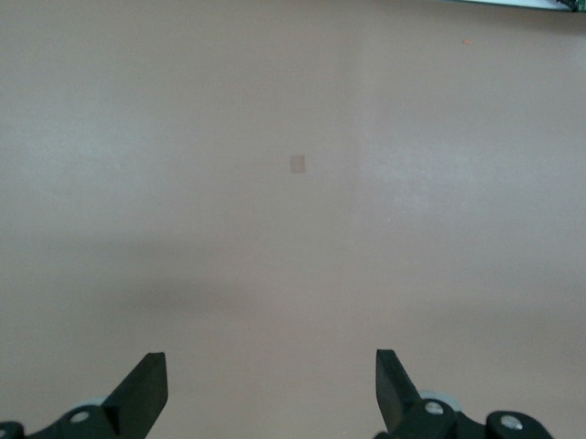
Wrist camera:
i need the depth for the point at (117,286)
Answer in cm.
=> 59.3 cm
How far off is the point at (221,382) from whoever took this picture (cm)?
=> 61.0 cm
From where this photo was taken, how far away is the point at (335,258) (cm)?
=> 59.6 cm
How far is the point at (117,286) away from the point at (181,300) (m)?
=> 0.110 m
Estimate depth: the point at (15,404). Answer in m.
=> 0.605 m
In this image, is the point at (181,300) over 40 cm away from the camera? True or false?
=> true
